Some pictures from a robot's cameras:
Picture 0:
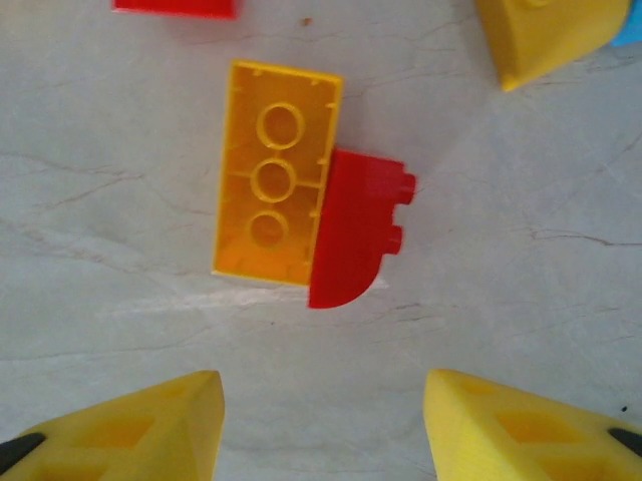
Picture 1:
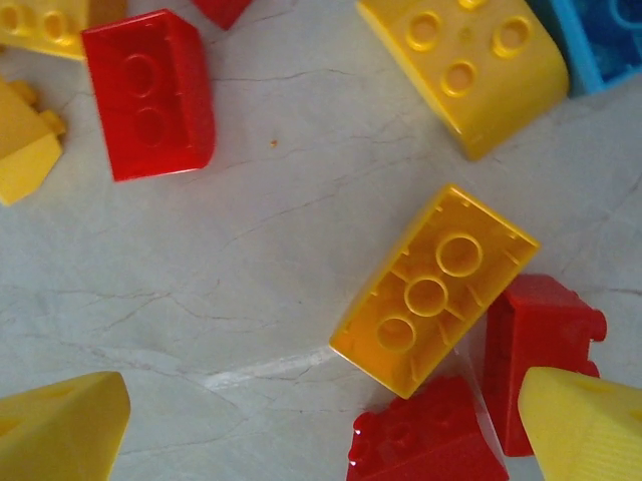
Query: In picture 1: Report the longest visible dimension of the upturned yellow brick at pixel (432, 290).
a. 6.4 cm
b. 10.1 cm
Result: a.
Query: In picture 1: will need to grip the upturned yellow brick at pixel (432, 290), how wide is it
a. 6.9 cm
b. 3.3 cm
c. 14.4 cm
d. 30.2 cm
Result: b.
